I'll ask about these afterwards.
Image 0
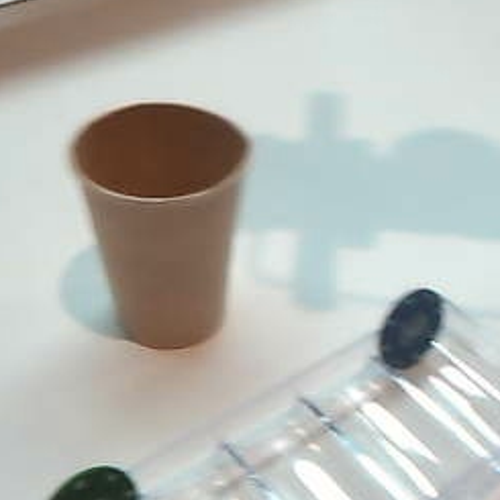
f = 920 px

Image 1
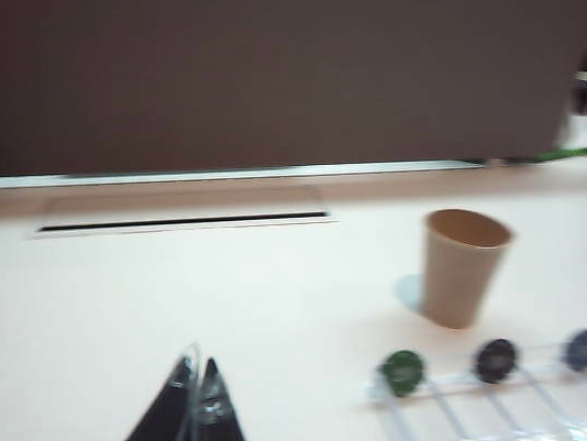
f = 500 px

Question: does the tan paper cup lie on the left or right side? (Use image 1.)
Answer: right

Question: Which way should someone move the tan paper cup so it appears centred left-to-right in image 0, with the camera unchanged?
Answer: right

